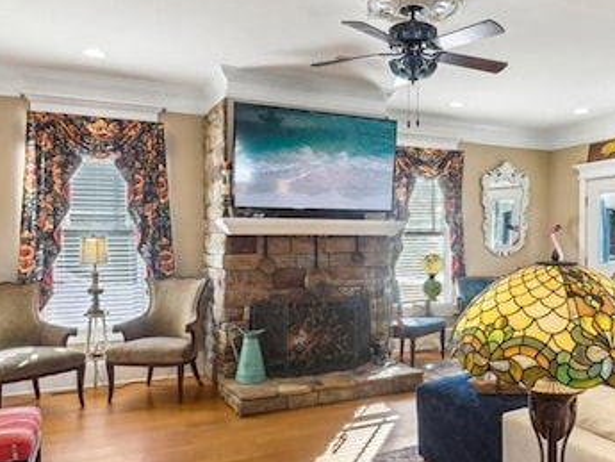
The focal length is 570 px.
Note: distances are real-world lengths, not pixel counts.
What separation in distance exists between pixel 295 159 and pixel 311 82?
691mm

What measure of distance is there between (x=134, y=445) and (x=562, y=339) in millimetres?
3508

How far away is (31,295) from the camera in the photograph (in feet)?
16.7

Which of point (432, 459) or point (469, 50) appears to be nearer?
point (432, 459)

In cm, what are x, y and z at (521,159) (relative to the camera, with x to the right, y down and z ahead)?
(279, -93, 716)

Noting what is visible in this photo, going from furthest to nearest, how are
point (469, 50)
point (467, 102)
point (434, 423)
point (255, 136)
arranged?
1. point (467, 102)
2. point (255, 136)
3. point (469, 50)
4. point (434, 423)

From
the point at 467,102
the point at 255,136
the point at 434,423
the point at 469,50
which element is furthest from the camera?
the point at 467,102

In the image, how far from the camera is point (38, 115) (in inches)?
210

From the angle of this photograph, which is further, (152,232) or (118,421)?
(152,232)

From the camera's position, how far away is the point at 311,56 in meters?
4.50

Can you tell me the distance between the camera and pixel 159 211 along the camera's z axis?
5600 mm

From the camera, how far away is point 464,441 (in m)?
2.99

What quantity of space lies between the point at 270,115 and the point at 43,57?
69.2 inches

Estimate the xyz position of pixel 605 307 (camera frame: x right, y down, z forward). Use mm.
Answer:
(641, 165, 1150)

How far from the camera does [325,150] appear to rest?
17.2 ft

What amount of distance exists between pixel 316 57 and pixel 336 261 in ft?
6.14

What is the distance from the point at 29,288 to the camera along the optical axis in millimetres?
5125

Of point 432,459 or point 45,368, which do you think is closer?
point 432,459

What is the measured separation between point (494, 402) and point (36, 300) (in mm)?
3901

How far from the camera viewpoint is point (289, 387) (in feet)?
15.6

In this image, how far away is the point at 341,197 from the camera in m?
5.33

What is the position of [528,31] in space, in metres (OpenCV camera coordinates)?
(1.52, -1.37, 3.78)

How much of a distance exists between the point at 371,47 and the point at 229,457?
2976mm
